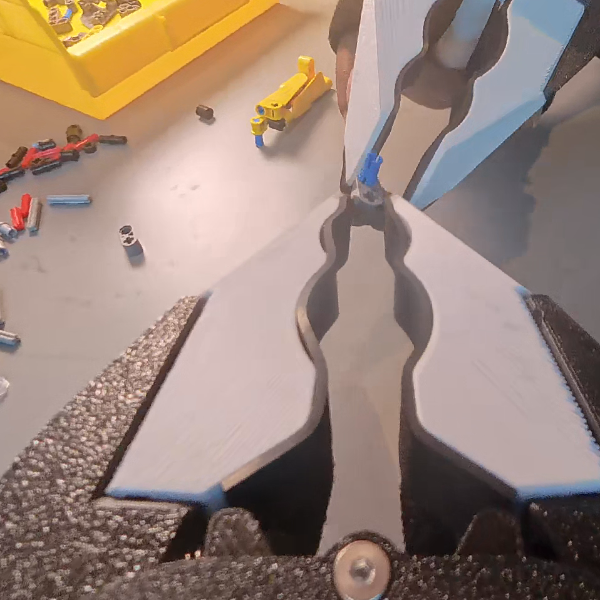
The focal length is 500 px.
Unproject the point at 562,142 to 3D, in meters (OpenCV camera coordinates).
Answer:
(0.150, -0.090, 0.260)

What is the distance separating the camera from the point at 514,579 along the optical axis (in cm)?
5.2

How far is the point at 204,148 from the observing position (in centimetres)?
30.7

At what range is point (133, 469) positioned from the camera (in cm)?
7.3

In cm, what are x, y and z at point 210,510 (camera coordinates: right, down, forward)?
(-1.0, 2.5, 6.8)

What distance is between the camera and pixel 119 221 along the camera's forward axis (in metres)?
0.281

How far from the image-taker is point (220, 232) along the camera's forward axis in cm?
26.4

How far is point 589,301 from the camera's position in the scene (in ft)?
0.662

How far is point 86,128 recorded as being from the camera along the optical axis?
0.338 metres

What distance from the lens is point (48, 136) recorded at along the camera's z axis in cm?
33.9

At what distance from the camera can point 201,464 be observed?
72 millimetres
